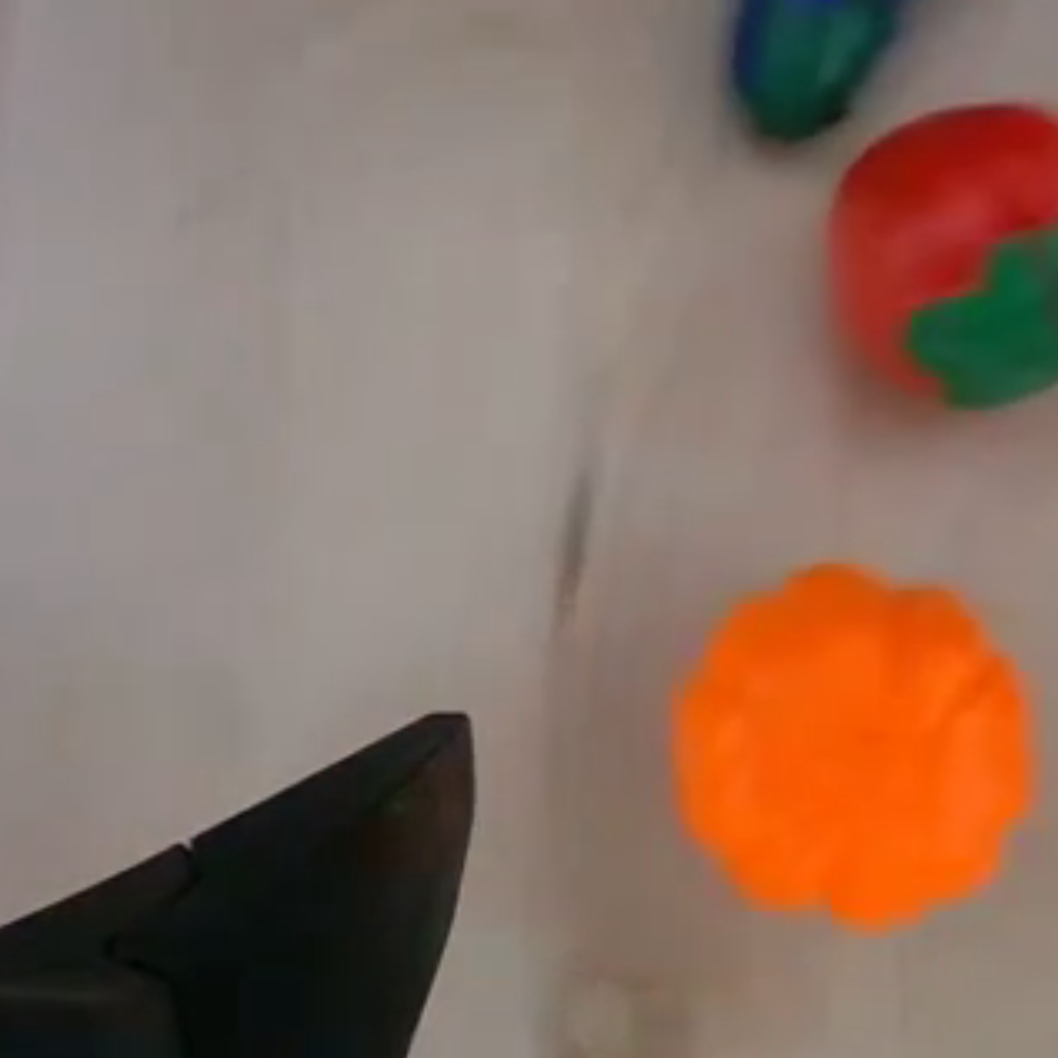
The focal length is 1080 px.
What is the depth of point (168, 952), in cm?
6.1
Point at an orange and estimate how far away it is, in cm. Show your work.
Pixel: (852, 742)
Edges: (851, 565), (851, 926)
Apparent size = 926 − 565 = 361 px
Physical size ≈ 4.8 cm
Depth = focal length × physical size ÷ apparent size = 1080 × 4.8 ÷ 361 = 14.4 cm
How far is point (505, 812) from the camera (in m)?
0.171
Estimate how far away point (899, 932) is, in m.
0.174
